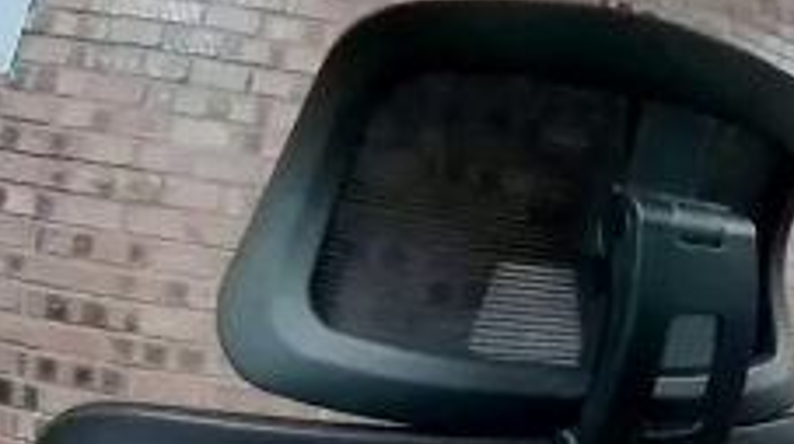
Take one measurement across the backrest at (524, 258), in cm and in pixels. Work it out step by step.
True size ≈ 17.0 cm
Opposite edges: (496, 430), (567, 6)
Size in the image = sqrt((567 - 496)^2 + (430 - 6)^2) = 430 px
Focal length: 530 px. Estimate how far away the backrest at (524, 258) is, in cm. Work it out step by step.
Depth = focal length * true size / size in the image = 530 * 17.0 / 430 = 21.0 cm
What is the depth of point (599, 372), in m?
0.175
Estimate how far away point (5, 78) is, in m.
0.821
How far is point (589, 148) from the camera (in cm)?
21.7
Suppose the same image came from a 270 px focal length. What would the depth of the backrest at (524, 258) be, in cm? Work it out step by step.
Depth = focal length * true size / size in the image = 270 * 17.0 / 430 = 10.7 cm
